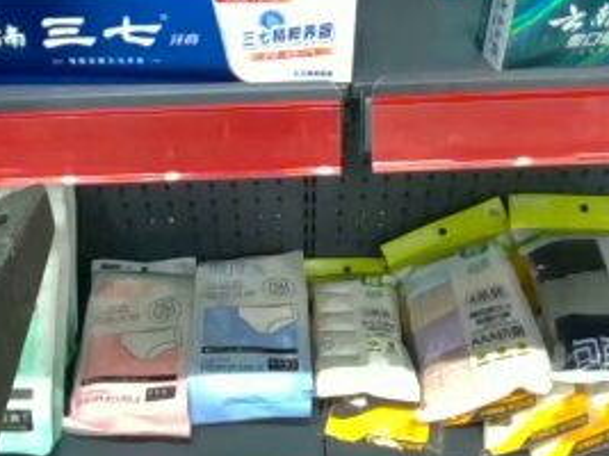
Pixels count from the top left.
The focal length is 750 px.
**Say the depth of point (85, 121). (Unit: millimeters) Digits only.**
393

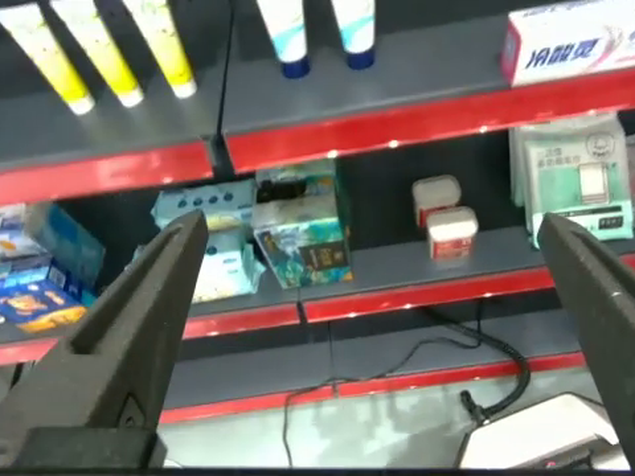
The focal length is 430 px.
**Say the depth of point (614, 114). (Unit: millimeters) Digits only.**
738

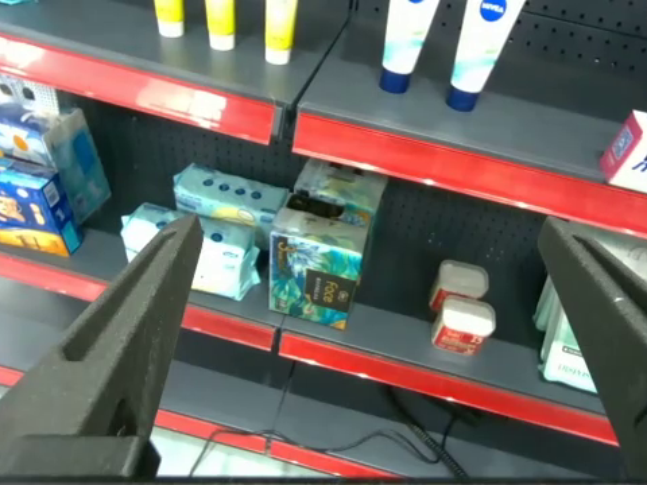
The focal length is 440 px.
**Say the depth of point (272, 272). (Unit: millimeters) Digits only.**
669

